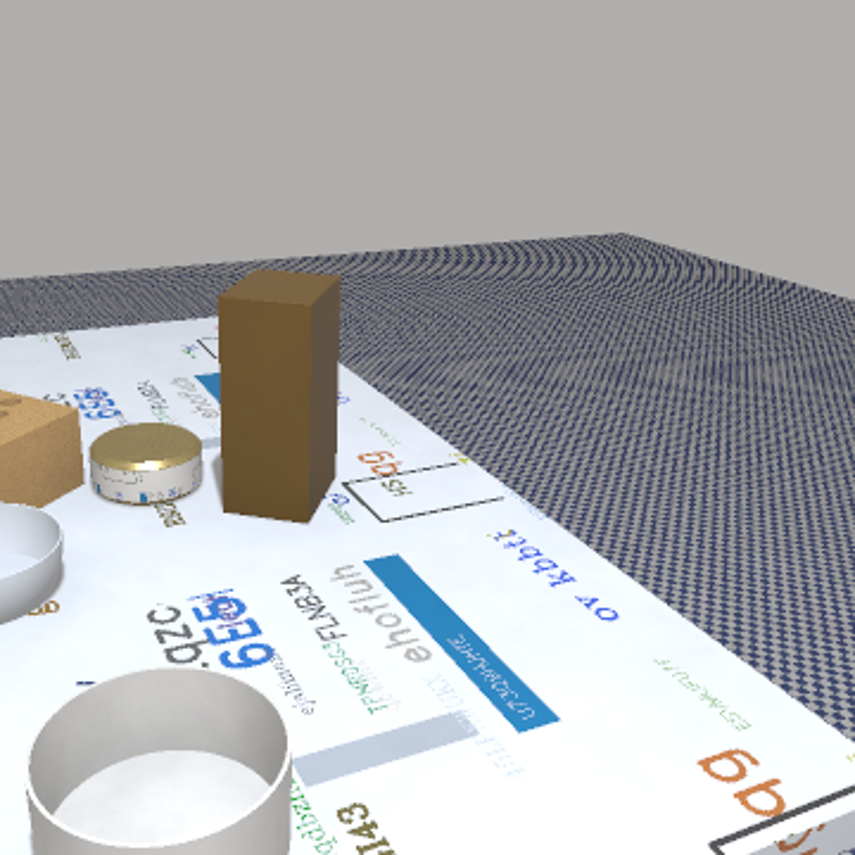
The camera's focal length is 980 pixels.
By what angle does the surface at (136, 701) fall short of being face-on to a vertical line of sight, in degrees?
90 deg

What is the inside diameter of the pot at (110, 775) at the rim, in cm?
10.7 centimetres

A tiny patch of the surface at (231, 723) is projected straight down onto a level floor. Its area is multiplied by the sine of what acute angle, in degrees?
0 deg

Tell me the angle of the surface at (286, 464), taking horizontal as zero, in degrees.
90 deg

